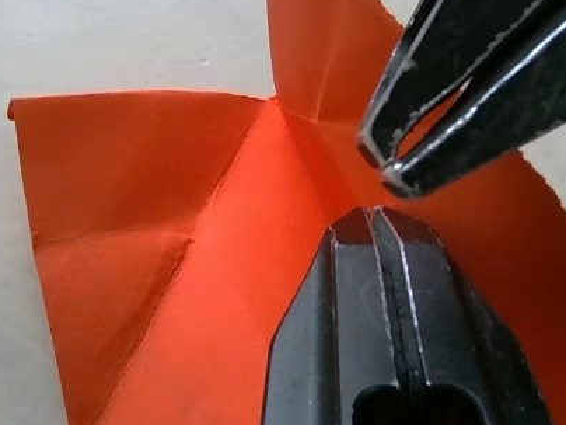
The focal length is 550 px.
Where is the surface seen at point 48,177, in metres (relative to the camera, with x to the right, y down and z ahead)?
(-0.046, -0.007, 0.113)

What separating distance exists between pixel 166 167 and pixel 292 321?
0.062 metres

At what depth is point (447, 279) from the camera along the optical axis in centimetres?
6.9

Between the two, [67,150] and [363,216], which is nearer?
[363,216]

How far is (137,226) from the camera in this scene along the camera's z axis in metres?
0.114

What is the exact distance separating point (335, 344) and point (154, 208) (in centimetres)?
6.5

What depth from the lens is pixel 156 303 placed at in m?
0.108

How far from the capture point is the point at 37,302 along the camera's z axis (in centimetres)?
11.4

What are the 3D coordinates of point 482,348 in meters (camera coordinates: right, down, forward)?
(0.023, 0.016, 0.062)

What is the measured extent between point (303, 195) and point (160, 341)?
0.140 ft

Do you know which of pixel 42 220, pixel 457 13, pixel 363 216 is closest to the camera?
pixel 457 13

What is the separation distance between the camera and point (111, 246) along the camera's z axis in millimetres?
110

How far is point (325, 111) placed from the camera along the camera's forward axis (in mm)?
120

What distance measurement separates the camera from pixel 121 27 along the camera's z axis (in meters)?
0.153

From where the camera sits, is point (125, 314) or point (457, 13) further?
point (125, 314)

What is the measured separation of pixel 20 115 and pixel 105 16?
0.148ft

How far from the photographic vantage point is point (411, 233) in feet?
0.251

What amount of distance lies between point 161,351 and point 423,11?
0.076 meters

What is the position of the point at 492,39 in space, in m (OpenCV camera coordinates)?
(0.024, -0.020, 0.060)

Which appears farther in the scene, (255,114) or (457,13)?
(255,114)

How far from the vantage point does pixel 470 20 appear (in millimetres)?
60

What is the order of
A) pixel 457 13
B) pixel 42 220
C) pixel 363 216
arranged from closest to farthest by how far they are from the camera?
1. pixel 457 13
2. pixel 363 216
3. pixel 42 220

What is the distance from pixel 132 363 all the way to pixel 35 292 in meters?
0.027
